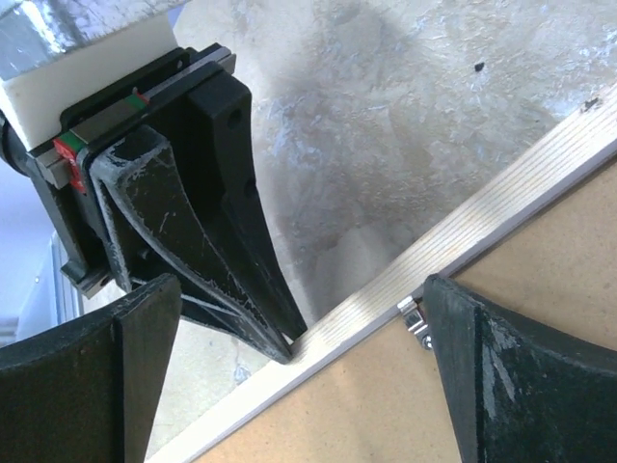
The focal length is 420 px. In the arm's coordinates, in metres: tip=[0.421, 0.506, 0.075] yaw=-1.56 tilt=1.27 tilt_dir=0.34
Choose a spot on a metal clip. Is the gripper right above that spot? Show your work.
Metal clip: pixel (408, 306)
Going straight down, the gripper lands at: (365, 289)
Gap right in the image: about 0.018 m
Gap up in the image: about -0.008 m
Image right, in the arm's axes = (cos(yaw), sin(yaw)) = (cos(-1.56), sin(-1.56)) = (0.011, -1.000)
Image up, in the arm's axes = (-sin(yaw), cos(yaw)) = (1.000, 0.011)
Move = gap right * image right + gap up * image up = 0.018 * (0.011, -1.000) + (-0.008) * (1.000, 0.011) = (-0.008, -0.018) m
Target = tip + move = (0.421, 0.506) + (-0.008, -0.018) = (0.413, 0.488) m
Length of the move = sqrt((-0.008)^2 + (-0.018)^2) = 0.01970 m
Lined up (within 0.02 m)? 0.01970 < 0.02, so yes
